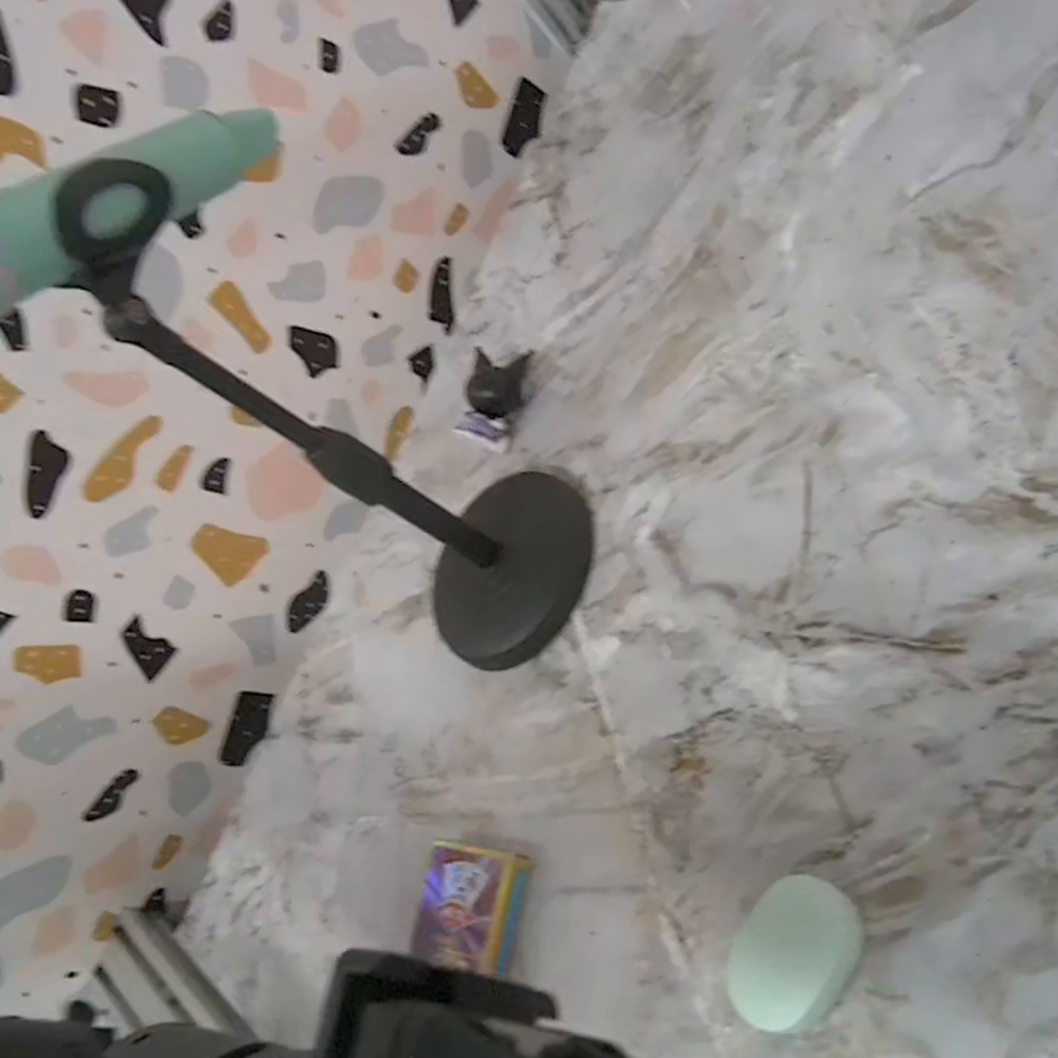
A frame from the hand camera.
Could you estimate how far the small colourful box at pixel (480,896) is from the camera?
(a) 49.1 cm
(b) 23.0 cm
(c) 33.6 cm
a
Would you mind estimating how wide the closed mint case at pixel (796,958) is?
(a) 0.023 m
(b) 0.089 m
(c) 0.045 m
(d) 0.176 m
c
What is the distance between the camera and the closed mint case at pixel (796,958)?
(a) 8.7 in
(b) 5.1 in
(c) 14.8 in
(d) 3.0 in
c
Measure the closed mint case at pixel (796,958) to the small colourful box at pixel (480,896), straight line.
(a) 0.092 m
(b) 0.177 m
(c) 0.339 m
b
